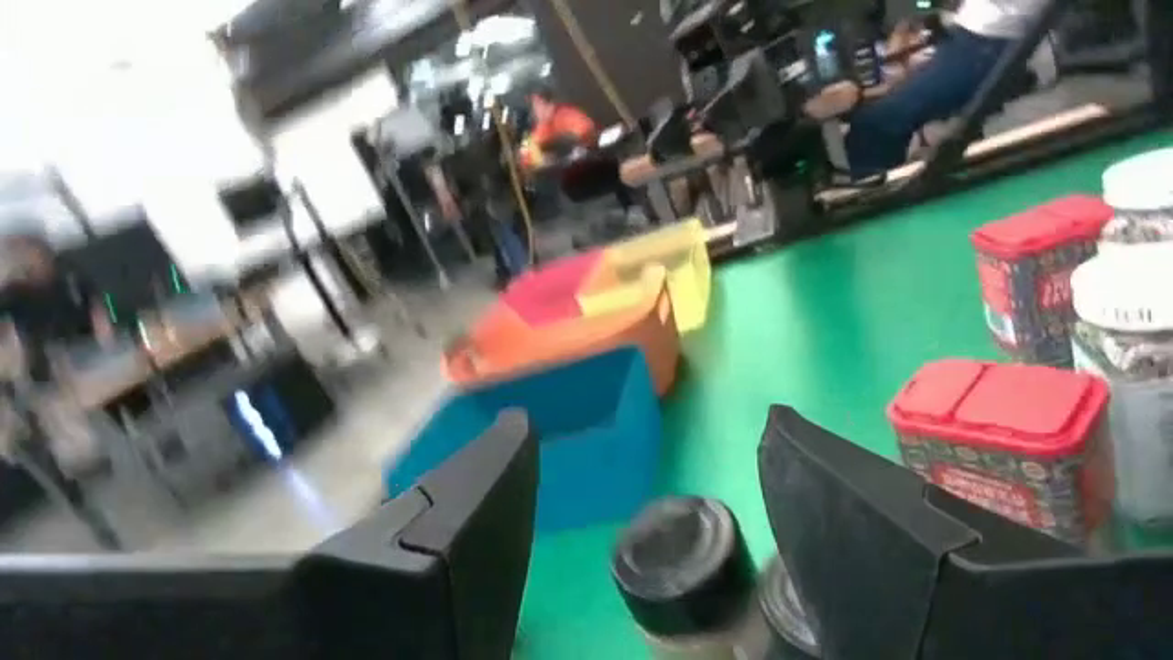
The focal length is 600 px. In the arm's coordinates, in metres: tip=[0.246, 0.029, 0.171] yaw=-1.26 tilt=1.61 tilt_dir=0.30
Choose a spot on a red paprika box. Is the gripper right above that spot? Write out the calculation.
Red paprika box: pixel (999, 424)
Spot straight below the gripper: below the image
Offset right in the image ≈ 0.113 m
Offset up in the image ≈ 0.101 m
Image right, in the arm's axes = (cos(yaw), sin(yaw)) = (cos(-1.26), sin(-1.26)) = (0.306, -0.952)
Image up, in the arm's axes = (-sin(yaw), cos(yaw)) = (0.952, 0.306)
Move = offset right × image right + offset up × image up = 0.113 × (0.306, -0.952) + 0.101 × (0.952, 0.306) = (0.131, -0.077) m
Goal = tip + move = (0.246, 0.029) + (0.131, -0.077) = (0.377, -0.048) m
Length of the move = √(0.131² + (-0.077)²) = 0.152 m
Lined up (within 0.02 m)? 0.152 ≥ 0.02, so no
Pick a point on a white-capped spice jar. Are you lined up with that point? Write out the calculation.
White-capped spice jar: pixel (1122, 338)
Spot straight below the gripper: below the image
Offset right in the image ≈ 0.176 m
Offset up in the image ≈ 0.123 m
Image right, in the arm's axes = (cos(yaw), sin(yaw)) = (cos(-1.26), sin(-1.26)) = (0.306, -0.952)
Image up, in the arm's axes = (-sin(yaw), cos(yaw)) = (0.952, 0.306)
Move = offset right × image right + offset up × image up = 0.176 × (0.306, -0.952) + 0.123 × (0.952, 0.306) = (0.171, -0.130) m
Goal = tip + move = (0.246, 0.029) + (0.171, -0.130) = (0.417, -0.101) m
Length of the move = √(0.171² + (-0.130)²) = 0.215 m
Lined up (within 0.02 m)? 0.215 ≥ 0.02, so no
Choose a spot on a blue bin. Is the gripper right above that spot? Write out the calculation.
Blue bin: pixel (589, 402)
Spot straight below the gripper: below the image
Offset right in the image ≈ -0.071 m
Offset up in the image ≈ 0.352 m
Image right, in the arm's axes = (cos(yaw), sin(yaw)) = (cos(-1.26), sin(-1.26)) = (0.306, -0.952)
Image up, in the arm's axes = (-sin(yaw), cos(yaw)) = (0.952, 0.306)
Move = offset right × image right + offset up × image up = -0.071 × (0.306, -0.952) + 0.352 × (0.952, 0.306) = (0.313, 0.175) m
Goal = tip + move = (0.246, 0.029) + (0.313, 0.175) = (0.559, 0.204) m
Length of the move = √(0.313² + 0.175²) = 0.359 m
Lined up (within 0.02 m)? 0.359 ≥ 0.02, so no
